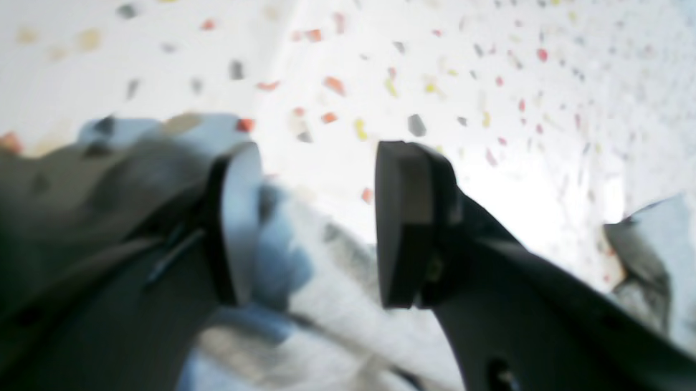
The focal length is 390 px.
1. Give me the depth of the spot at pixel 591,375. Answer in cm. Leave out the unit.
5.3
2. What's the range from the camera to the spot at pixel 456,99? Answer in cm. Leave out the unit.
25.4
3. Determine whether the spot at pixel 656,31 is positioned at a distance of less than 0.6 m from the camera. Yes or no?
Yes
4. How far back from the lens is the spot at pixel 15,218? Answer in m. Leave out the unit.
0.121
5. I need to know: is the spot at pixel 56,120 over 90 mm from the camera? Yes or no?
Yes
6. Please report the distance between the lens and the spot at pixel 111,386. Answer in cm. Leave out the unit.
5.9
